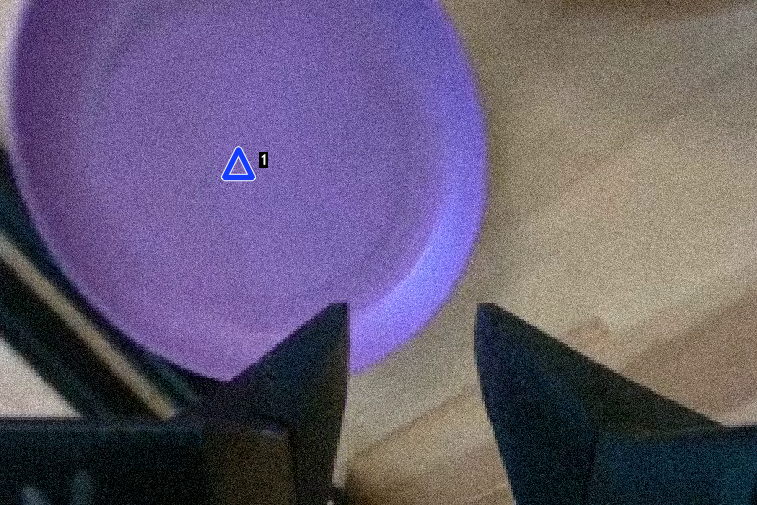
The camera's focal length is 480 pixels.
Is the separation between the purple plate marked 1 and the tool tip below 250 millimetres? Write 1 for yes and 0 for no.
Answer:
1
